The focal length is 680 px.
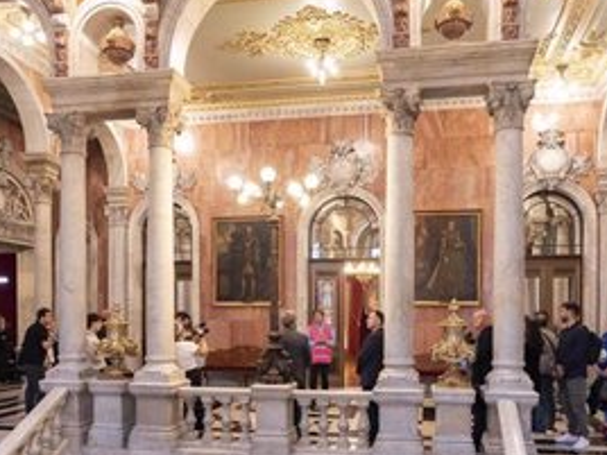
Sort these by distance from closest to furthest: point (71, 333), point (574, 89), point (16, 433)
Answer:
point (16, 433), point (71, 333), point (574, 89)

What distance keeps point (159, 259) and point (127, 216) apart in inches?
272

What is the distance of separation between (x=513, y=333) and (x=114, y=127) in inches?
366

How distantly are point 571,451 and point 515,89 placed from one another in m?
3.51

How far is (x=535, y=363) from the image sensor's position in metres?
6.87

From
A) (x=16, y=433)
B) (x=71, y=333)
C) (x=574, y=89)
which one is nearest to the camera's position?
(x=16, y=433)

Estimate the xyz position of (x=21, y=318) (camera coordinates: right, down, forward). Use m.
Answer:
(-5.50, 1.84, 13.48)

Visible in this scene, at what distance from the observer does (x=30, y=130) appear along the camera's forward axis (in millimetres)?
11189

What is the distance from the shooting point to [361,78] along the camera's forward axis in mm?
12821

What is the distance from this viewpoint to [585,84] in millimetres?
12055

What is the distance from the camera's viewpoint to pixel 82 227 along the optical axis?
7640 mm

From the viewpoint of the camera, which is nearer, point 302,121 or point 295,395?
point 295,395

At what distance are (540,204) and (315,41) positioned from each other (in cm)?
497

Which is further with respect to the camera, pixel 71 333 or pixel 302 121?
pixel 302 121

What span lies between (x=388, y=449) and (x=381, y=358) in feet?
4.58

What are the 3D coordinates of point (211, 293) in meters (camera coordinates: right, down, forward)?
(-1.80, 1.37, 13.54)

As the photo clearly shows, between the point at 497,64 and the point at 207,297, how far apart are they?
8489mm

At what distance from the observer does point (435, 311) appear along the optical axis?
40.3ft

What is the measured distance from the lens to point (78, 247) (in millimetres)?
7508

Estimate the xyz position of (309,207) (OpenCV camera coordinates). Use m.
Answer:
(0.13, -0.32, 13.24)

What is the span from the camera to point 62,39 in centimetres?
778

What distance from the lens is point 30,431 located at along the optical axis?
629cm
